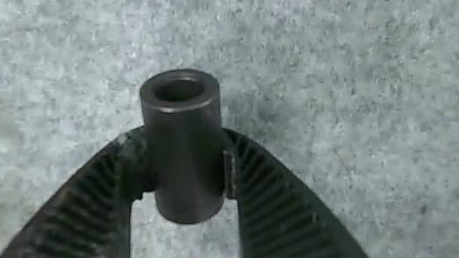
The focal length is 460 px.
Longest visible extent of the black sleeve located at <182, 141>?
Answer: 4.1 cm end to end.
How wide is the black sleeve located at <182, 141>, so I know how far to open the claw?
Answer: Somewhere near 1.9 cm.
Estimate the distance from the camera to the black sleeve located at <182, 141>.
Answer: 11.0 cm, roughly.
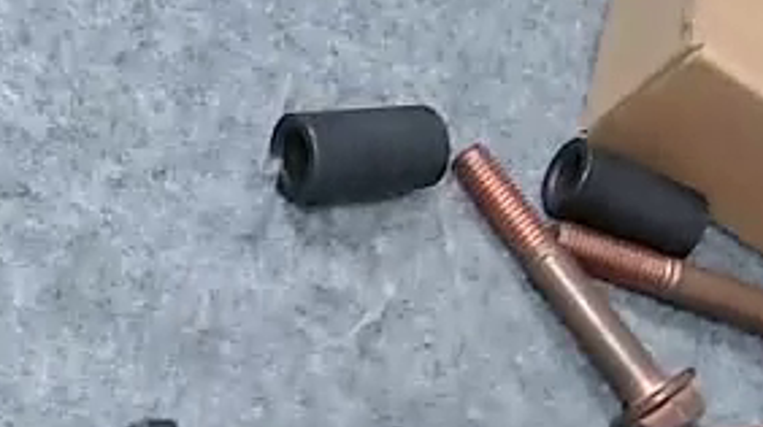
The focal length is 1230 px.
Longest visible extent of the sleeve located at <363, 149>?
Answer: 3.9 cm end to end.
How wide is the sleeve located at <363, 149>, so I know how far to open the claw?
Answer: Somewhere near 2.0 cm.
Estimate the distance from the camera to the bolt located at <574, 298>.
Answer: 26.6 cm, roughly.
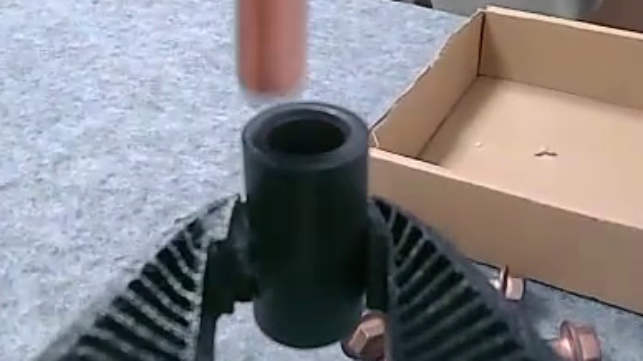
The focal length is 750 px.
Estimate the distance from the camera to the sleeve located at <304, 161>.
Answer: 11.1 cm, roughly.
